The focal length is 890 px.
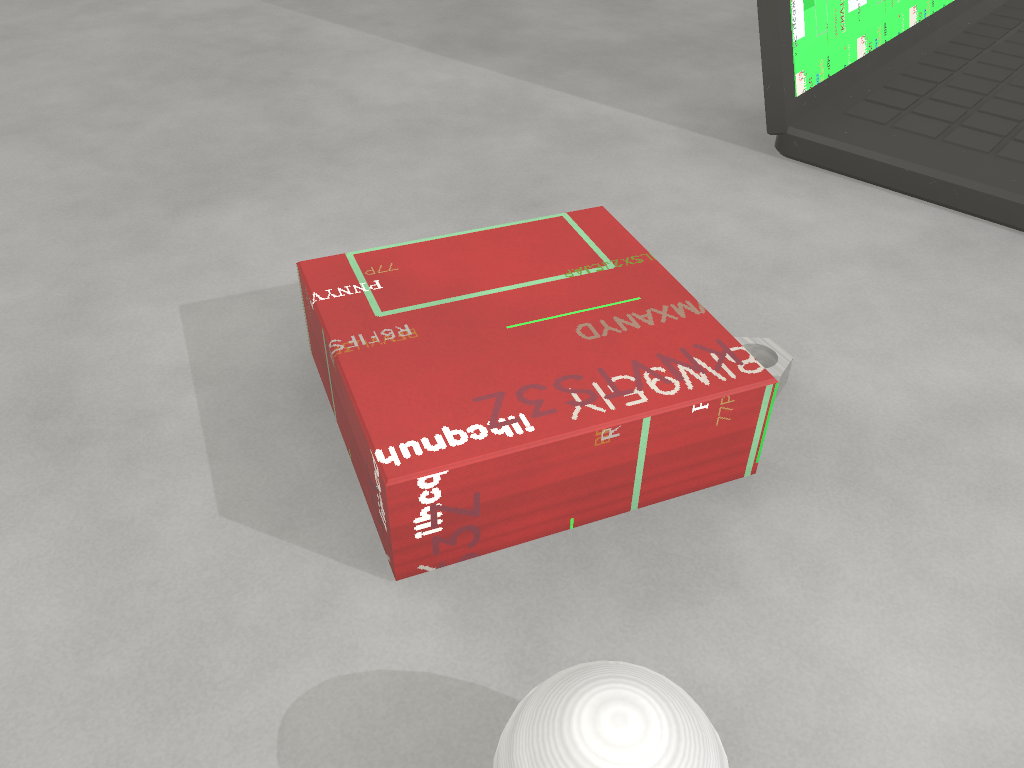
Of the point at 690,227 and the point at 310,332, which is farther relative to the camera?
the point at 690,227

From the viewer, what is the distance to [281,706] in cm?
16.0

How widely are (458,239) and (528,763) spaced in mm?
144

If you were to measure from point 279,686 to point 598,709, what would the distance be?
6.9cm

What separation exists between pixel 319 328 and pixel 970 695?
6.04 inches

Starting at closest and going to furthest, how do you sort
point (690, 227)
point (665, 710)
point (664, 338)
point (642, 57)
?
point (665, 710), point (664, 338), point (690, 227), point (642, 57)

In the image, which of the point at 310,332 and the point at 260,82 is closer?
the point at 310,332

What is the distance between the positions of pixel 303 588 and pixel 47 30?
1.296 ft

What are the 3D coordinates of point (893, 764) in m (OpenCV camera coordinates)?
(0.065, 0.065, 0.153)

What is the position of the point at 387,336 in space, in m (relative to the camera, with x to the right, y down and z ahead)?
(-0.028, -0.011, 0.199)

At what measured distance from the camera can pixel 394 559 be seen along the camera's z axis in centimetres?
17.7

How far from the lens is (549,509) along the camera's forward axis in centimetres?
18.6

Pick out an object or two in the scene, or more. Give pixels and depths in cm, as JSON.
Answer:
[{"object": "box", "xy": [525, 383], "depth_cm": 18.7}]

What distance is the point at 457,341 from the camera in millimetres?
198

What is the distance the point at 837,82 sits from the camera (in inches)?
14.12

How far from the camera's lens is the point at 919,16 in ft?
1.33

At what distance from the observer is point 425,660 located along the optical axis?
168 millimetres

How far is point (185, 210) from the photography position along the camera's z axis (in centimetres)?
30.3
